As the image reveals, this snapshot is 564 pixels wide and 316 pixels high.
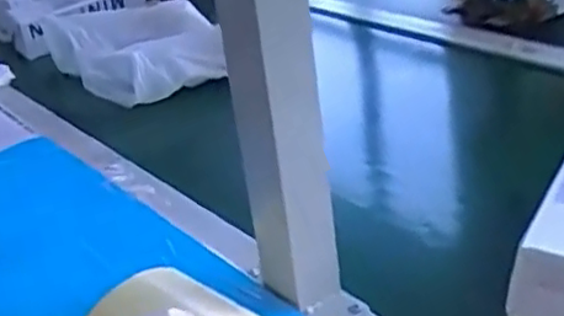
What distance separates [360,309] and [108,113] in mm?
488

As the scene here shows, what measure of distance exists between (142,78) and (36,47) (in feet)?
0.846

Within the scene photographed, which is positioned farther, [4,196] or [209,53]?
[209,53]

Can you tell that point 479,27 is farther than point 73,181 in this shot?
Yes

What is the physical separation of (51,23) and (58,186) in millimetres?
387

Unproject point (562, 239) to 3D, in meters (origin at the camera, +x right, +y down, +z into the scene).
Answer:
(0.174, 0.051, 0.504)

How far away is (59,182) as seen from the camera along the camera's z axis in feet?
2.487

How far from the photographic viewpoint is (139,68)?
90.0 centimetres

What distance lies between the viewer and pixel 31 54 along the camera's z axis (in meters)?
1.086

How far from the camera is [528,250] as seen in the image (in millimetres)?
496

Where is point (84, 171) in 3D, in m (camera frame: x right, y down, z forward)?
(-0.195, 0.013, 0.753)

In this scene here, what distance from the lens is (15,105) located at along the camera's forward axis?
95.4 cm

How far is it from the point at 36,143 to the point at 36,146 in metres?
0.012

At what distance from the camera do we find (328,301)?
21.93 inches

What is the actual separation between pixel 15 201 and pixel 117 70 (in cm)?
23.1

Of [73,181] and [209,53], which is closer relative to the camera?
[73,181]

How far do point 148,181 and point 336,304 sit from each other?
26.2 centimetres

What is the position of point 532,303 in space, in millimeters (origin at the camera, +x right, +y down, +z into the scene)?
(159, 93, 513)

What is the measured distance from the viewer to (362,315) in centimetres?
54.6

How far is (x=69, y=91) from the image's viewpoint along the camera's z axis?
0.985 meters

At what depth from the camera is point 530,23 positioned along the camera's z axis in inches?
37.95
